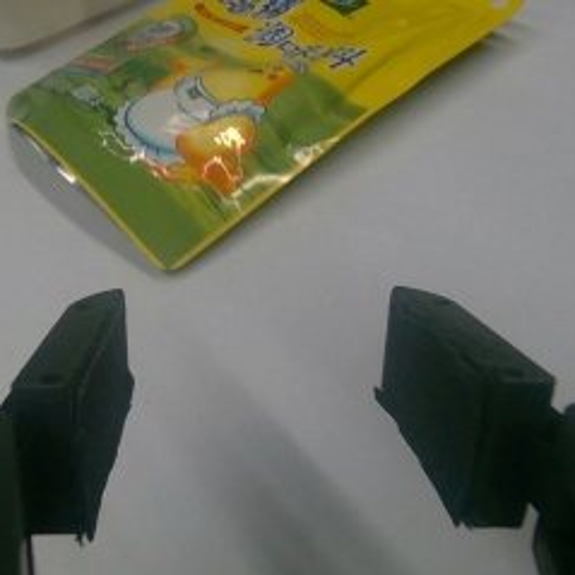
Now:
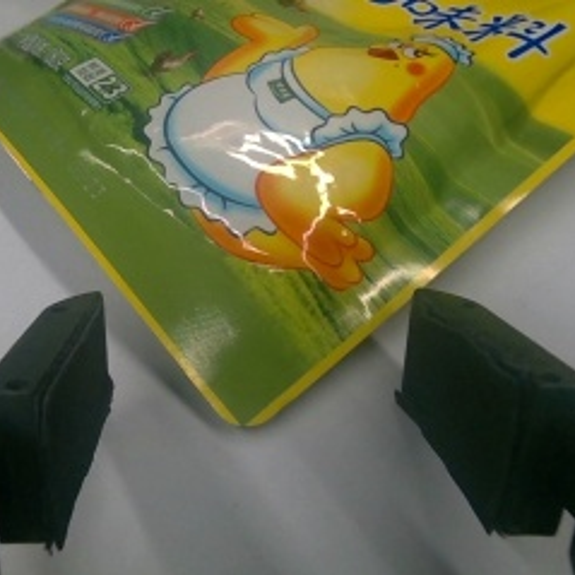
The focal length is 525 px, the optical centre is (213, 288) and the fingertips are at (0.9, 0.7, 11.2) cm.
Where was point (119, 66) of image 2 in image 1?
[100, 88]
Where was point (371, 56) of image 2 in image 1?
[248, 72]
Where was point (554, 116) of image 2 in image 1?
[359, 100]
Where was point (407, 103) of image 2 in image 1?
[266, 94]
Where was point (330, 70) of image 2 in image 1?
[223, 81]
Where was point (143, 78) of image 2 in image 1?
[114, 93]
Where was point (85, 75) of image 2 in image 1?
[80, 94]
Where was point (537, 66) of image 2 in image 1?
[348, 73]
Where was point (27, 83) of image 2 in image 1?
[46, 102]
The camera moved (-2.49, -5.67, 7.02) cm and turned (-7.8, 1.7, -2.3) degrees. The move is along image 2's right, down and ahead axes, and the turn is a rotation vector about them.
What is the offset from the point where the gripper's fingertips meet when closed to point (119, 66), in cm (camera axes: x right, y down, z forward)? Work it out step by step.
In image 1: (100, 88)
Lens distortion: small
Without the rotation = (100, 88) rotated by (7.8, -1.7, 2.3) degrees = (86, -6)
Parallax in y = -6 - 66 = -72 px
Pixels from centre = -6 - 288 = -294 px
Depth = (focal length * move down - pixels from centre * move ahead) / parallax = (525 * (-5.67) - (-294) * 7.02) / (-72) = (-2976.75 - (-2063.88)) / (-72) = -912.87 / (-72) = 12.7 cm
Right of the camera = (x - centre x) * depth / focal length = (119 - 213) * 12.7 / 525 = -2.3 cm
Down from the camera = (y - centre y) * depth / focal length = (66 - 288) * 12.7 / 525 = -5.4 cm
Offset = (right, down, depth) - fingertips = (-2.3, -5.4, 12.7) - (0.9, 0.7, 11.2) = (-3.2, -6.1, 1.5) cm
Between the fingers? no
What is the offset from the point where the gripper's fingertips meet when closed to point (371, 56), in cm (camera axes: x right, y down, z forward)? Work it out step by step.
In image 1: (248, 72)
Lens distortion: small
Without the rotation = (248, 72) rotated by (7.8, -1.7, 2.3) degrees = (245, -15)
Parallax in x = 245 - 371 = -126 px
Pixels from centre = 245 - 213 = 32 px
Depth = (focal length * move right - pixels from centre * move ahead) / parallax = (525 * (-2.49) - 32 * 7.02) / (-126) = (-1307.25 - 224.64) / (-126) = -1531.89 / (-126) = 12.2 cm
Right of the camera = (x - centre x) * depth / focal length = (371 - 213) * 12.2 / 525 = 3.7 cm
Down from the camera = (y - centre y) * depth / focal length = (56 - 288) * 12.2 / 525 = -5.4 cm
Offset = (right, down, depth) - fingertips = (3.7, -5.4, 12.2) - (0.9, 0.7, 11.2) = (2.8, -6.1, 1.0) cm
Between the fingers? no
